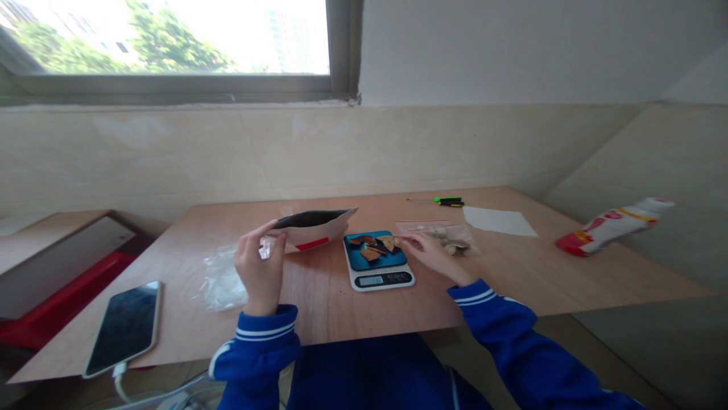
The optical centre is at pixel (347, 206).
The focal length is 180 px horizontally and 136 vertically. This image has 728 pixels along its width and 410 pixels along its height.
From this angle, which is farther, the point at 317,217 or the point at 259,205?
the point at 259,205

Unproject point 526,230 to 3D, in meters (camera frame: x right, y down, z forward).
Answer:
(0.514, 0.092, 0.522)

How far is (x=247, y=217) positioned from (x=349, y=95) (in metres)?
0.557

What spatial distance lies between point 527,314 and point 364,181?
54.3cm

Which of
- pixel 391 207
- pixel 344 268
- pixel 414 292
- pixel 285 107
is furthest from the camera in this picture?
pixel 391 207

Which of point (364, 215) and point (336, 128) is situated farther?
point (364, 215)

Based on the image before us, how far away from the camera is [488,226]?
0.534 metres

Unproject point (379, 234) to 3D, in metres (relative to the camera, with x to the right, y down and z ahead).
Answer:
(0.082, 0.095, 0.467)

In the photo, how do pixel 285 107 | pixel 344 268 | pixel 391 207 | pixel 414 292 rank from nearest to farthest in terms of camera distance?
pixel 414 292 < pixel 344 268 < pixel 285 107 < pixel 391 207

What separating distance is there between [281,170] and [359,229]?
357mm

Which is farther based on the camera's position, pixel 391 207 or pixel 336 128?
pixel 391 207

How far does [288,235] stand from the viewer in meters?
0.301

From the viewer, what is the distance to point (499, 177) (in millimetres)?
658

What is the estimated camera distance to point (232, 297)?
34.3cm

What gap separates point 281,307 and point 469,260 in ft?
1.345

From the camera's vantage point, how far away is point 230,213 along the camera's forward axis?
62.9 cm

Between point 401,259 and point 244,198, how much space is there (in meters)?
0.595

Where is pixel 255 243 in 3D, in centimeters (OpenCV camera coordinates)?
(-12.4, 6.7, 24.6)

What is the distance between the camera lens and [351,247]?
1.463ft

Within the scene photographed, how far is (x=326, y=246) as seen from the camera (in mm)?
481

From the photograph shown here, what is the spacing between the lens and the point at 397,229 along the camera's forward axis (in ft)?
1.693

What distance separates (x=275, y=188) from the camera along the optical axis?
642 mm

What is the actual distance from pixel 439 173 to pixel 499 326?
55.6cm
